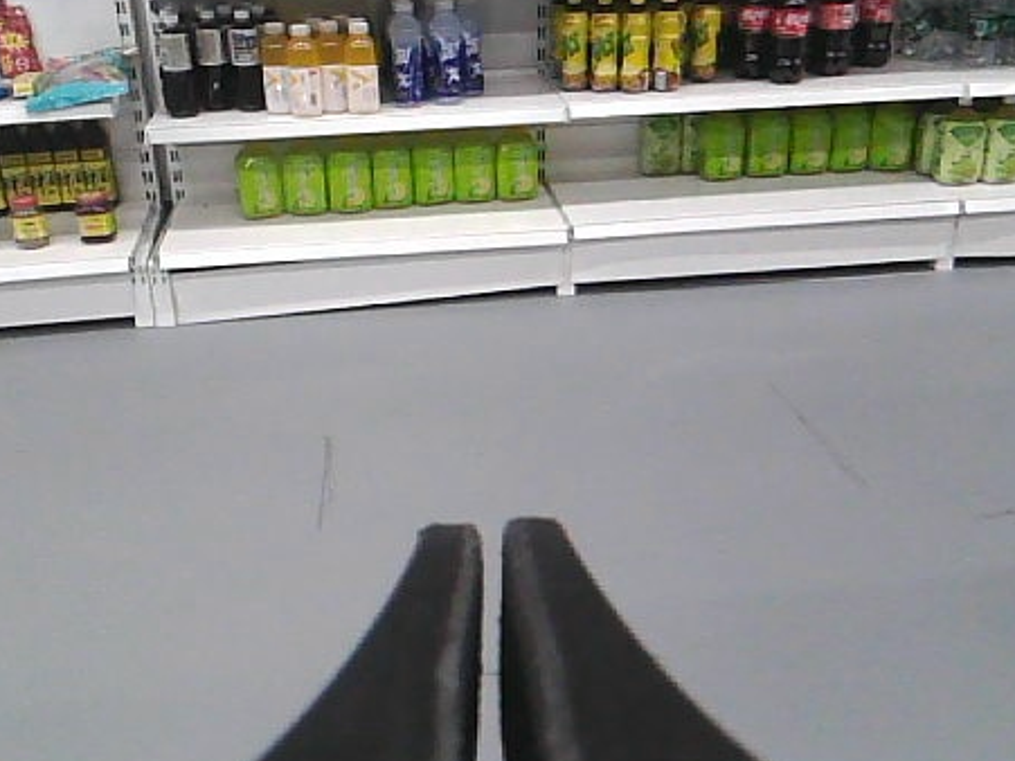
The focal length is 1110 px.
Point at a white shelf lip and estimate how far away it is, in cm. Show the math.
Pixel: (205, 237)
Edges: (164, 238), (565, 227)
Size in pixels = sqrt((565 - 164)^2 + (238 - 227)^2) = 401 px
Actual size: about 87.8 cm
Depth = focal length * actual size / size in pixels = 1110 * 87.8 / 401 = 243.0 cm
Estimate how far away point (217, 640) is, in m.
1.519
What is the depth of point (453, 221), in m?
2.499
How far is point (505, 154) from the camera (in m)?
2.537
